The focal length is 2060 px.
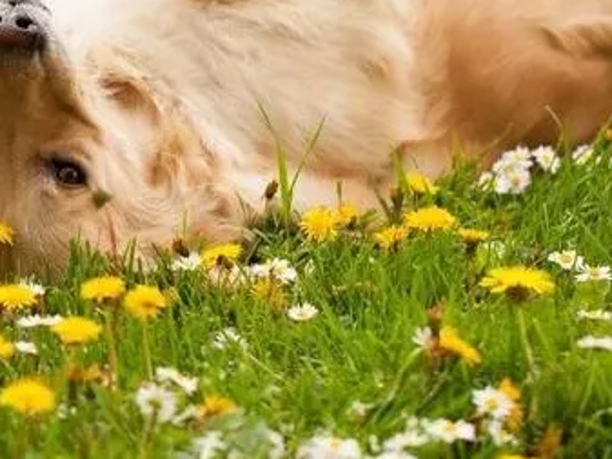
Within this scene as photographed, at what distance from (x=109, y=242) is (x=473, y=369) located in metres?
0.85

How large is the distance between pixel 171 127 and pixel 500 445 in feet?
4.06

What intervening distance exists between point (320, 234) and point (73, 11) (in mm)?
1003

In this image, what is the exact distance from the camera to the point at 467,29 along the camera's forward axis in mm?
4946

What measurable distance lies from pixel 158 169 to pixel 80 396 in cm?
86

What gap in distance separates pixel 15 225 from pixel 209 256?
1.29ft

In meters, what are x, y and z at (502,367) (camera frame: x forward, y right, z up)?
(3.64, 0.34, -0.24)

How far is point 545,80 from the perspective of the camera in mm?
4889

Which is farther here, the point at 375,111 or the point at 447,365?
the point at 375,111

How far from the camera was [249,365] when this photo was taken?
3.70 m

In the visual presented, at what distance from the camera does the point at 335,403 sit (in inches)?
141

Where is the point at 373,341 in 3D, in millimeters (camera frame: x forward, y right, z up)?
(3730, 120, -202)

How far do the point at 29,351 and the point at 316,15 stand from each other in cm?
144

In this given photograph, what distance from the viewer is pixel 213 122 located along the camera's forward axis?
4.56 meters

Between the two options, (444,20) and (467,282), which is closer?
(467,282)

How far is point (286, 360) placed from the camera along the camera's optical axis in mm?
3753

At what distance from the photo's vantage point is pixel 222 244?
4.23 meters

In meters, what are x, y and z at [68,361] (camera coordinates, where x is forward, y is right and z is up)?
(3.61, -0.42, -0.23)

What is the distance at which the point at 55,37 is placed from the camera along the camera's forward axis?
13.2 ft

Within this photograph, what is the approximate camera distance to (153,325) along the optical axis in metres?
3.83

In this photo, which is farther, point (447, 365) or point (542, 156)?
point (542, 156)
